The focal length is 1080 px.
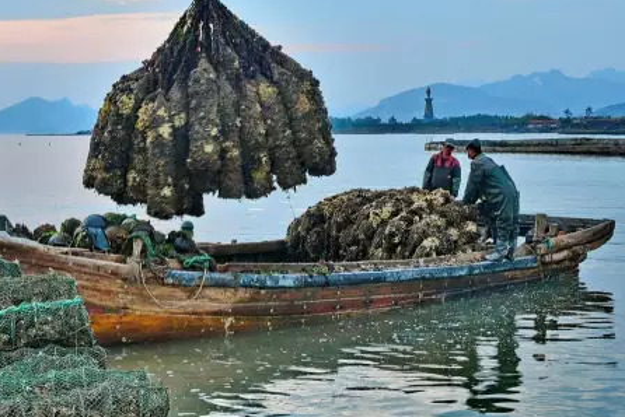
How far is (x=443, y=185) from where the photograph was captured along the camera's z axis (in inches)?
815

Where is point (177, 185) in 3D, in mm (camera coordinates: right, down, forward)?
(-1775, -304, 14192)

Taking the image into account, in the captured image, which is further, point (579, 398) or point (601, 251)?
point (601, 251)

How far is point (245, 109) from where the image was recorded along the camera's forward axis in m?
14.3

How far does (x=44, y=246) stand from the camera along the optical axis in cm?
1414

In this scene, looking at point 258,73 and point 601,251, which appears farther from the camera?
point 601,251

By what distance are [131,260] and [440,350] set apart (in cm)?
445

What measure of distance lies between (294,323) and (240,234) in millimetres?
23451

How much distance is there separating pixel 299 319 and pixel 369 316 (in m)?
1.28

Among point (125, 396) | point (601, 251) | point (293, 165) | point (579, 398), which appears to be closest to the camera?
point (125, 396)

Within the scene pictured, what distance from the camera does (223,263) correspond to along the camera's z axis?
1751 cm

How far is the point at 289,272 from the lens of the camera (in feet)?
54.4

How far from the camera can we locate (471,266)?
1801 centimetres

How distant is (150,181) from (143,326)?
1949 millimetres

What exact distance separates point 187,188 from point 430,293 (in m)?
5.01

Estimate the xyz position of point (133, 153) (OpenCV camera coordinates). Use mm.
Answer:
(-2398, -743, 14498)

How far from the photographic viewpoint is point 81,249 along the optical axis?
14.7 meters

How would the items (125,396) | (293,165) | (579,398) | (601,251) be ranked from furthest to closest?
(601,251)
(293,165)
(579,398)
(125,396)

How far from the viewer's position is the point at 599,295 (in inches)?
824

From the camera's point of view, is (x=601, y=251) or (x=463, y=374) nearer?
(x=463, y=374)

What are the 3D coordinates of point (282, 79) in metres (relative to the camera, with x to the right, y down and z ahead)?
(-0.41, -1.78, 14.85)

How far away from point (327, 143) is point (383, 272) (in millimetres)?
2540

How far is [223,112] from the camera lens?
14116 mm
